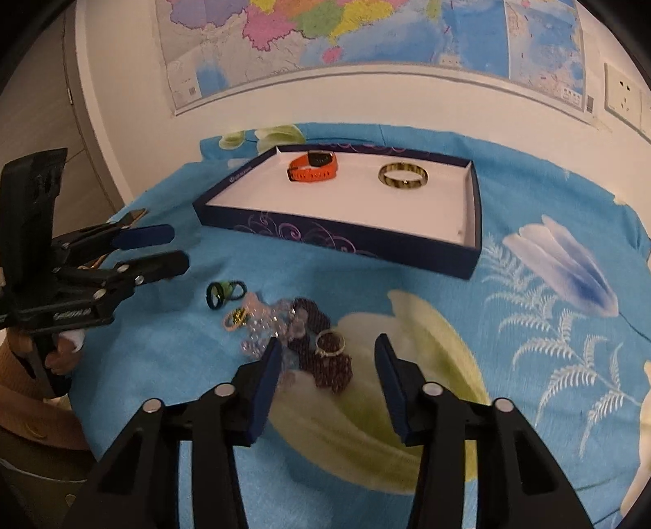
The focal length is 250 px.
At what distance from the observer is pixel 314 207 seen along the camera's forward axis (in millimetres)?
265

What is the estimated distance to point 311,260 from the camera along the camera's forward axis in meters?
0.206

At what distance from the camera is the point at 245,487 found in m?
0.086

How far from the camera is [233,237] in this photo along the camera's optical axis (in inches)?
9.76

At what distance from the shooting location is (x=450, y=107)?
0.292 meters

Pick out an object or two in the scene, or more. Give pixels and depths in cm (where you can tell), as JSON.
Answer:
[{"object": "orange watch", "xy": [313, 166]}, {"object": "blue flowered cloth", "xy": [530, 308], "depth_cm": 13.9}, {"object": "dark bead bracelet", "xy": [320, 356]}, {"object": "dark blue tray", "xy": [349, 240], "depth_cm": 19.7}, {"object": "green-black ring", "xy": [220, 292]}, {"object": "mottled bangle", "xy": [402, 176]}]

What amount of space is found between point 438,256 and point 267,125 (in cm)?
45.5

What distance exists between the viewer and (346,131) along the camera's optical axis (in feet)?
1.256

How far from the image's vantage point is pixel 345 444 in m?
0.103

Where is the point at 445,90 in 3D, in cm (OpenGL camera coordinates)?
(17.6, 26.4, -27.7)

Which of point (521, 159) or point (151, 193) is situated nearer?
point (521, 159)

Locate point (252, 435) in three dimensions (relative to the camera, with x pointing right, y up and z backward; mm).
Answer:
(-23, -51, -61)

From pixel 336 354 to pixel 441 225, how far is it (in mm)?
157

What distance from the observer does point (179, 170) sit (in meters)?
0.502

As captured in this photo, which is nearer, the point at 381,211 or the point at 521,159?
the point at 381,211

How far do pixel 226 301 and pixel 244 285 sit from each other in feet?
0.066

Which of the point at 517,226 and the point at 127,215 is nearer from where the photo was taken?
the point at 517,226

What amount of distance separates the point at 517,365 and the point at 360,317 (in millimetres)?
111
